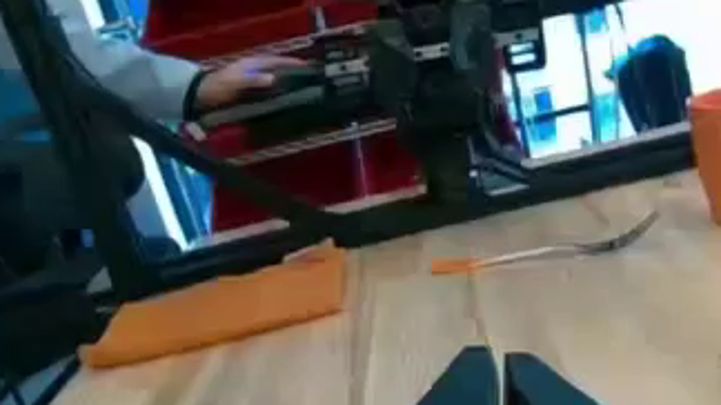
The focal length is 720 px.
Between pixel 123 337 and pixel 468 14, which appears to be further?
pixel 123 337

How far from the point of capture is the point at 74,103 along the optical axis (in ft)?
2.382

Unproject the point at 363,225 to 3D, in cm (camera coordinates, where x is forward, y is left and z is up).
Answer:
(77.6, -0.5, -2.6)

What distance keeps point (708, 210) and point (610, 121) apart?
246.5 cm

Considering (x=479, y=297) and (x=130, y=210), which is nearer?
(x=479, y=297)

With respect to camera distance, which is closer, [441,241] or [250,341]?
[250,341]

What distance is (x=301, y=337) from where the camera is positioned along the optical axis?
59.2 centimetres

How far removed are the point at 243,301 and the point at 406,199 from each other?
216 millimetres

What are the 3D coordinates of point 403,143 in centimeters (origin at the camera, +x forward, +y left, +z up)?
(75.9, -4.7, 6.0)

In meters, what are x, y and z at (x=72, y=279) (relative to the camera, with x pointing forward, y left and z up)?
(0.831, 0.317, -0.087)

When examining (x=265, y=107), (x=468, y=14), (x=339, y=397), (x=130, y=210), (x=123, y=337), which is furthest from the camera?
(x=265, y=107)

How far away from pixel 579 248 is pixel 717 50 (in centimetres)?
245.4

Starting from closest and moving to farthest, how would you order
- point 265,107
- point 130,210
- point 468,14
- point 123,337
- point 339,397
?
point 339,397 < point 468,14 < point 123,337 < point 130,210 < point 265,107

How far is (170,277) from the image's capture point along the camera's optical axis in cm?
80.8

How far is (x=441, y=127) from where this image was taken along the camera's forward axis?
2.369 ft

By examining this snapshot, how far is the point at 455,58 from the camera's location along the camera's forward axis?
0.540 metres

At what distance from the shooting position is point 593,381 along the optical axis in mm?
410

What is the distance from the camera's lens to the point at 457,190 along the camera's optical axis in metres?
0.751

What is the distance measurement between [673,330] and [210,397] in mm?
328

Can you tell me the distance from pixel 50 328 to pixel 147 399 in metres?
0.321

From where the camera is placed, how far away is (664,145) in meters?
0.745

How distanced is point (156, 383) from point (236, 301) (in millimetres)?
129

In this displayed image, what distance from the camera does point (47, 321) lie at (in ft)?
2.699
